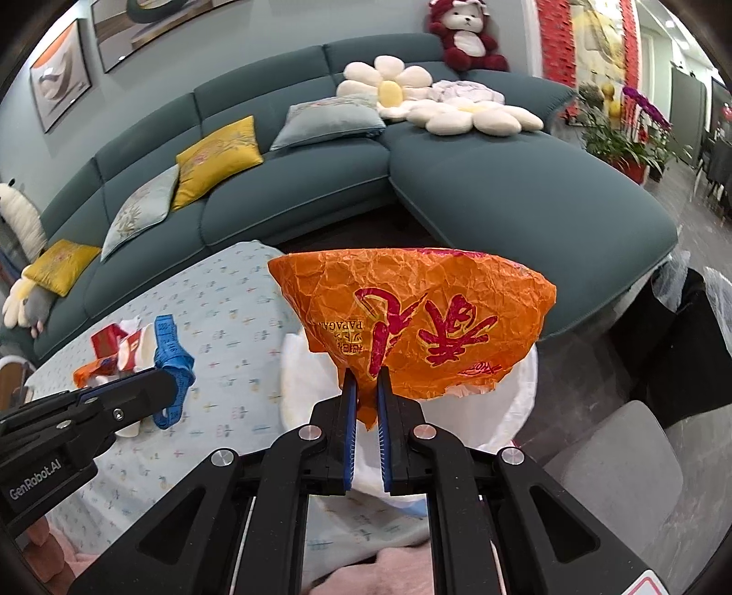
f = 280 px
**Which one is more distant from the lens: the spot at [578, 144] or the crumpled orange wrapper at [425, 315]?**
the spot at [578, 144]

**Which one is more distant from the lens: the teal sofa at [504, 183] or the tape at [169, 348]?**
the teal sofa

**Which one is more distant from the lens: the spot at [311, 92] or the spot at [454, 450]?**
the spot at [311, 92]

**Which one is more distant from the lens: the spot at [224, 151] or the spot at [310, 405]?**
the spot at [224, 151]

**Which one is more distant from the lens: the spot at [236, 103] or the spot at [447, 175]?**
the spot at [236, 103]

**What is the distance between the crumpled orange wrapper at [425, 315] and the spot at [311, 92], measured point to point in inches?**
58.8 inches

